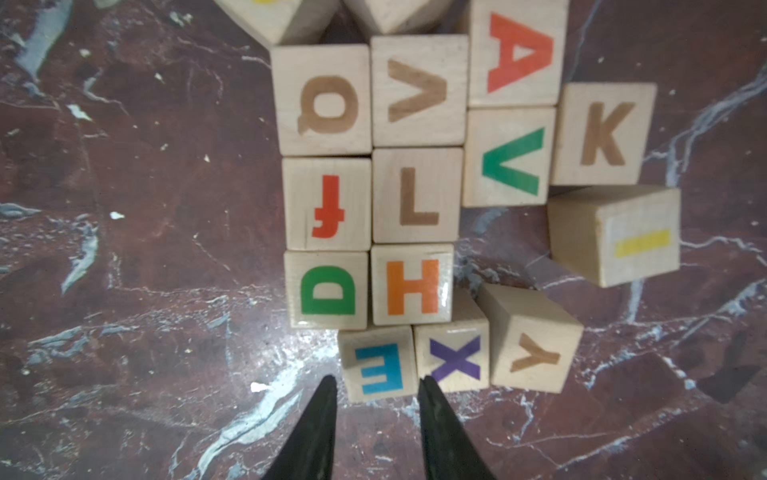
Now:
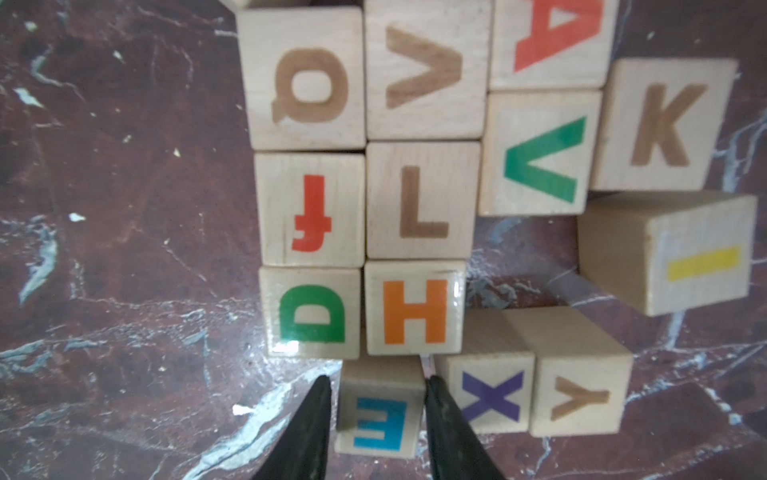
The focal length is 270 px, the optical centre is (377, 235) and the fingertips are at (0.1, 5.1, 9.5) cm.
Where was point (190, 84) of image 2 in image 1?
[220, 100]
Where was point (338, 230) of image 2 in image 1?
[350, 220]
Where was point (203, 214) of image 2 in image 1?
[229, 211]
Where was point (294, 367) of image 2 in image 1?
[306, 346]
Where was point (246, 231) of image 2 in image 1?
[266, 225]
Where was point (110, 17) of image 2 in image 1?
[154, 45]
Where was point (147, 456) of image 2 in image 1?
[171, 433]
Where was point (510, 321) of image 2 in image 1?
[492, 296]
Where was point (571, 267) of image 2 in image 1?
[545, 253]
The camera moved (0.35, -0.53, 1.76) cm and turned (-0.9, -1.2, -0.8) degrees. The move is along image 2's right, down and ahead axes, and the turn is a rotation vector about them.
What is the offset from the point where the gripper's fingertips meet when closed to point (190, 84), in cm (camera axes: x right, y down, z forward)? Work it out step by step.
Same point in image 1: (220, 100)
Lens distortion: small
Without the rotation = (220, 100) rotated by (0.9, 1.2, 0.8) degrees = (228, 94)
Parallax in x = 228 - 190 = 38 px
Pixels from centre = 228 - 377 = -149 px
Depth = (focal length · move right - pixels from centre · move ahead) / parallax = (270 · 0.35 - (-149) · 1.76) / 38 = (94.5 - (-262.24)) / 38 = 356.74 / 38 = 9.4 cm
Right of the camera ≈ -6.5 cm
Down from the camera ≈ -4.9 cm
Offset = (right, down, depth) - fingertips = (-6.5, -4.9, 9.4) - (0.1, 5.1, 9.5) = (-6.6, -10.0, -0.1) cm
Between the fingers? no
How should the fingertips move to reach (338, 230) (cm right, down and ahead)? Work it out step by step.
Same point in image 1: (350, 220)
Lens distortion: small
Without the rotation = (350, 220) rotated by (0.9, 1.2, 0.8) degrees = (356, 215)
Parallax in x = 356 - 338 = 18 px
Pixels from centre = 356 - 377 = -21 px
Depth = (focal length · move right - pixels from centre · move ahead) / parallax = (270 · 0.35 - (-21) · 1.76) / 18 = (94.5 - (-36.96)) / 18 = 131.46 / 18 = 7.3 cm
Right of the camera = (x - centre x) · depth / focal length = (338 - 377) · 7.3 / 270 = -1.1 cm
Down from the camera = (y - centre y) · depth / focal length = (230 - 235) · 7.3 / 270 = -0.1 cm
Offset = (right, down, depth) - fingertips = (-1.1, -0.1, 7.3) - (0.1, 5.1, 9.5) = (-1.2, -5.2, -2.2) cm
Between the fingers? no
